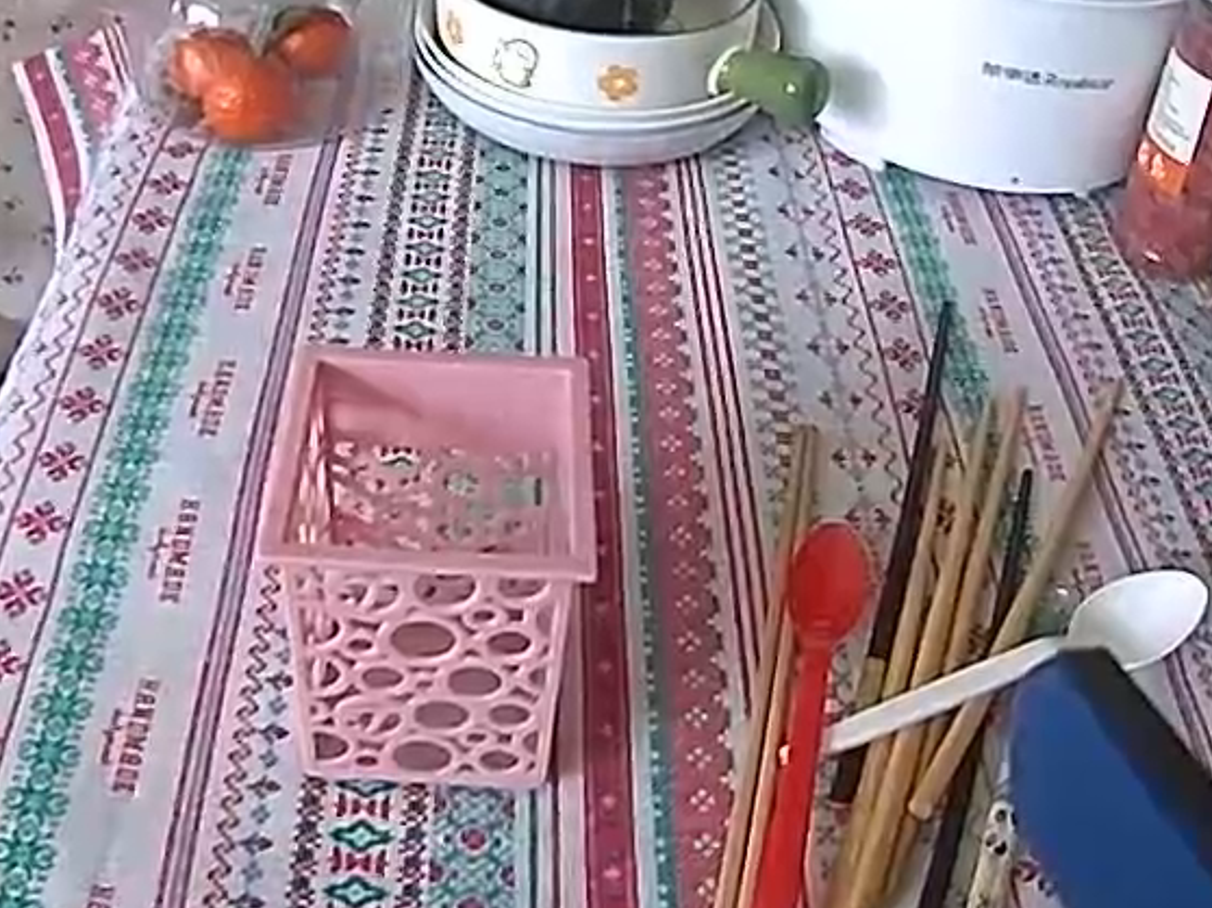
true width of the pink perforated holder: 73mm
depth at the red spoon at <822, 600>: 398mm
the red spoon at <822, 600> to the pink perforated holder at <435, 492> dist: 130mm
